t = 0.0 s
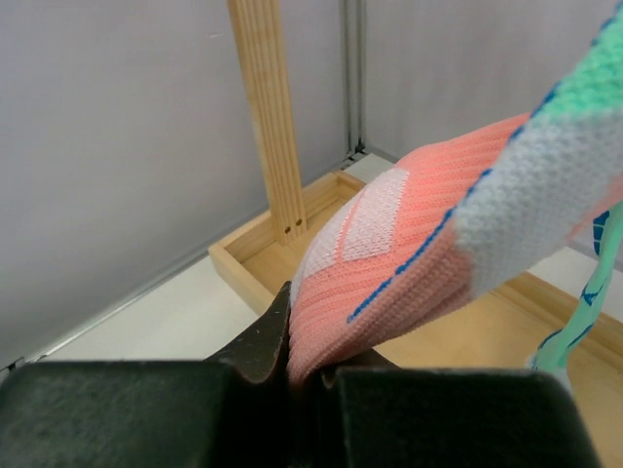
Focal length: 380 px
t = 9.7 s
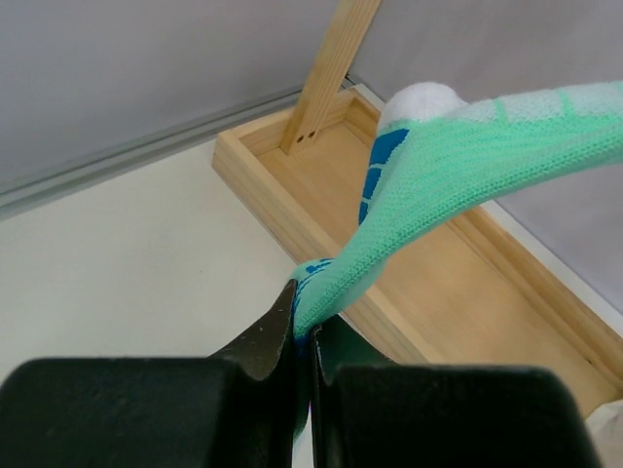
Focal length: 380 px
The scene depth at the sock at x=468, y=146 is 8.7 cm.
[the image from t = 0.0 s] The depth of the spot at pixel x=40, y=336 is 50.7 cm.
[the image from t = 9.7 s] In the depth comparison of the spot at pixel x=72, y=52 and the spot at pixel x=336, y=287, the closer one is the spot at pixel x=336, y=287.
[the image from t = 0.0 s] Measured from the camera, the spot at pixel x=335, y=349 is 7.2 cm away.
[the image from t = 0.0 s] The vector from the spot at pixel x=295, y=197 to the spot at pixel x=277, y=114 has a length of 12.2 cm.
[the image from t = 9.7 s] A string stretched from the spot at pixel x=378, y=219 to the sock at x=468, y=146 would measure 2.6 cm.
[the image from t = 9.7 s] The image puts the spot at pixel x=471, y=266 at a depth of 48.4 cm.
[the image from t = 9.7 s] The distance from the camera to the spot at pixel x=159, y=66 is 41.5 cm.
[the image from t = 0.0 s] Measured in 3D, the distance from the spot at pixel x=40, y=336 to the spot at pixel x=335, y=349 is 58.2 cm.
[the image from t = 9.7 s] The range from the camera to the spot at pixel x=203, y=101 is 50.9 cm.
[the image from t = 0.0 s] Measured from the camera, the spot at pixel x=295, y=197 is 50.8 cm away.
